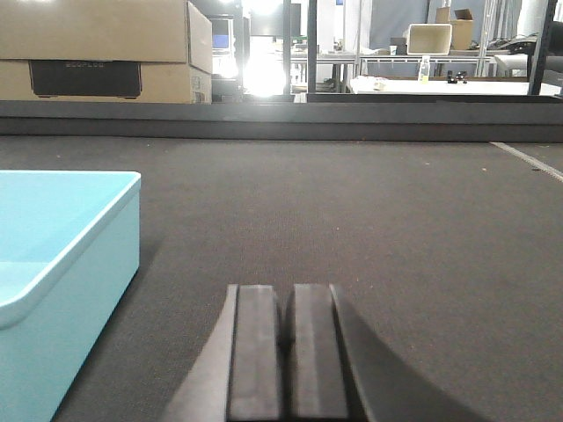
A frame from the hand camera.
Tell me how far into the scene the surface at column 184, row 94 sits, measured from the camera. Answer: About 95.4 cm
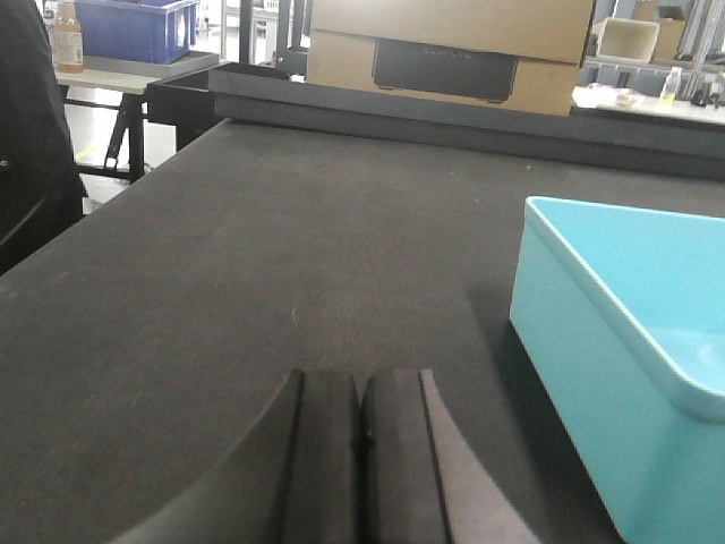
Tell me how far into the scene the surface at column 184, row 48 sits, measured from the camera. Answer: About 164.9 cm
